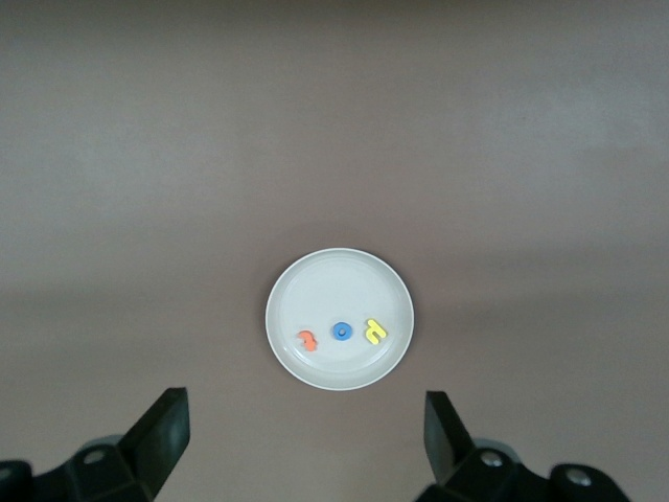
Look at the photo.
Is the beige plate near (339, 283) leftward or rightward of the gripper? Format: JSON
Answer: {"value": "right"}
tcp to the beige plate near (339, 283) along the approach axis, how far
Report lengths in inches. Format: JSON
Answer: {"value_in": 15.3}
